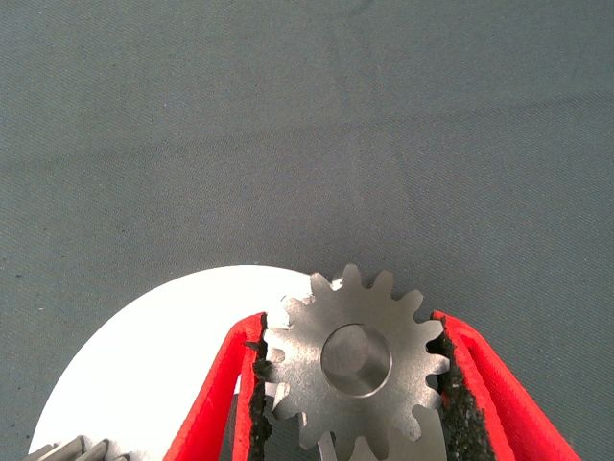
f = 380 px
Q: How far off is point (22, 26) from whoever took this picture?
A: 15.2 cm
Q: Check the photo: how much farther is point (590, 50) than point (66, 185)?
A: 3.8 cm
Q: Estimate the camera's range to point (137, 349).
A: 12.6 cm
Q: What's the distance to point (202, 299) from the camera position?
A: 13.1 cm
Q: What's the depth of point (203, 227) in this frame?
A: 14.4 cm
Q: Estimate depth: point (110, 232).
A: 14.0 cm
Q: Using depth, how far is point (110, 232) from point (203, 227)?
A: 3.4 cm
